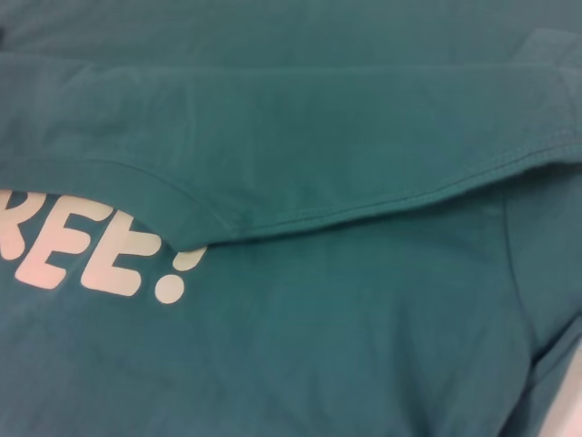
- estimated 3D distance, the lettering at x=101, y=259 to the spot at pixel x=397, y=254 (inches): 5.7
- depth reading for the lettering at x=101, y=259 (inches): 10.8
- nearest to cam (the spot at pixel x=306, y=274|the spot at pixel x=535, y=372): spot at pixel x=535, y=372
- distance between the spot at pixel x=82, y=38 and the spot at pixel x=243, y=137 (inches): 6.2
